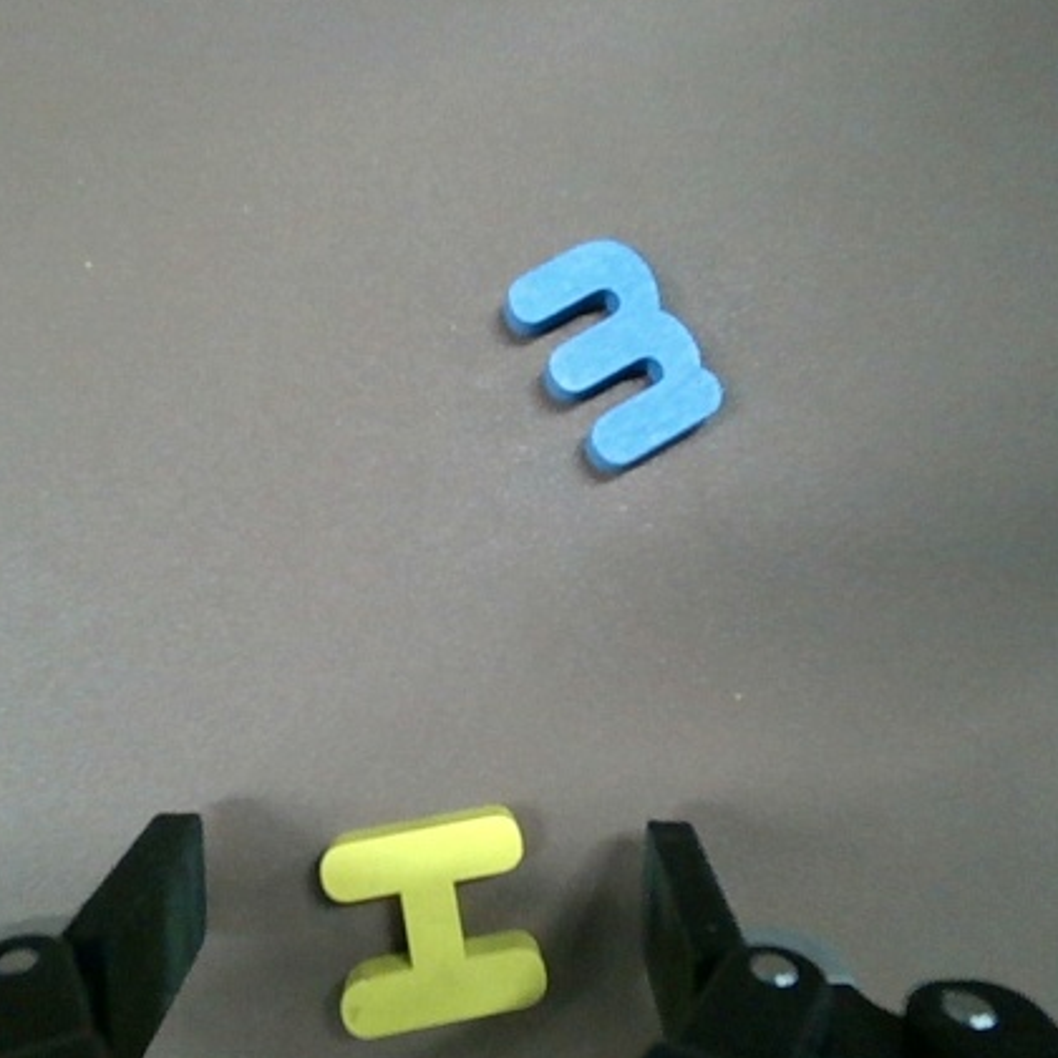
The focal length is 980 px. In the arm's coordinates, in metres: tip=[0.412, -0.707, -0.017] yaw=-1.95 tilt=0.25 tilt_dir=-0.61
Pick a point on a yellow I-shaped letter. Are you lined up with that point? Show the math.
Yellow I-shaped letter: pixel (457, 978)
Spot straight below the gripper: (422, 886)
Offset right in the picture ≈ 0.005 m
Offset up in the picture ≈ -0.011 m
Picture right, in the arm's axes = (cos(yaw), sin(yaw)) = (cos(-1.95), sin(-1.95)) = (-0.370, -0.929)
Picture up, in the arm's axes = (-sin(yaw), cos(yaw)) = (0.929, -0.370)
Move = offset right × picture right + offset up × picture up = 0.005 × (-0.370, -0.929) + (-0.011) × (0.929, -0.370) = (-0.012, -0.001) m
Goal = tip + move = (0.412, -0.707) + (-0.012, -0.001) = (0.400, -0.708) m
Distance to move = √((-0.012)² + (-0.001)²) = 0.012 m
Lined up (within 0.02 m)? 0.012 < 0.02, so yes
